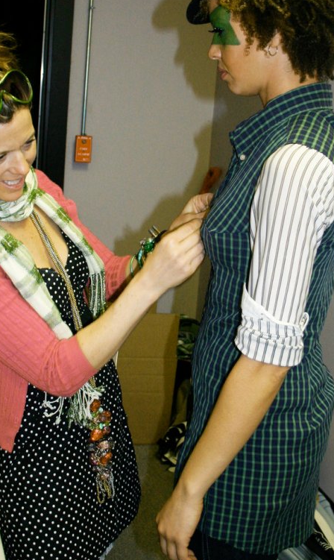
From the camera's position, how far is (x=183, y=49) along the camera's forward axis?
320 centimetres

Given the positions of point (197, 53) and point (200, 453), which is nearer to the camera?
point (200, 453)

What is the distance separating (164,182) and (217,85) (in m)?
0.61

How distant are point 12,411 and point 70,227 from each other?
43cm

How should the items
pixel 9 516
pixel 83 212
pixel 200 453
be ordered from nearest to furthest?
1. pixel 200 453
2. pixel 9 516
3. pixel 83 212

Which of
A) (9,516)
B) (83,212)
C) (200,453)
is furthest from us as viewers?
(83,212)

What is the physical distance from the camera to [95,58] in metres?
3.10

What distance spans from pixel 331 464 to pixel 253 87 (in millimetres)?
1678

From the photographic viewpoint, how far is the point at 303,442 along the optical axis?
1035 millimetres

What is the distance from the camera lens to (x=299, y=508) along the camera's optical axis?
113cm

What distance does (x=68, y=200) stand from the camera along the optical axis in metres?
1.53

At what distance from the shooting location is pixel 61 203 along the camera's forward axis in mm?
1480

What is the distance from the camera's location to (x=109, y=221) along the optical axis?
335cm

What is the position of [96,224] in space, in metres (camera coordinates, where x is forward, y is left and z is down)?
(3.34, 0.39, -0.31)

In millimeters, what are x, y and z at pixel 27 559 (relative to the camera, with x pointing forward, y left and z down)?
(1210, 273, 546)

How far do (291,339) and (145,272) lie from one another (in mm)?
325

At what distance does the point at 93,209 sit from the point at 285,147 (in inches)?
99.7

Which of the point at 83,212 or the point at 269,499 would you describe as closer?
the point at 269,499

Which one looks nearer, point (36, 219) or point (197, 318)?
point (36, 219)

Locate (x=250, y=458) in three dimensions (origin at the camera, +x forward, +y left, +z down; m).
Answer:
(1.02, -0.14, 0.30)

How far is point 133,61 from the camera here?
3145mm

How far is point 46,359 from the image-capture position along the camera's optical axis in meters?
1.13

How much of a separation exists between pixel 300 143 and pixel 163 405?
7.04 feet
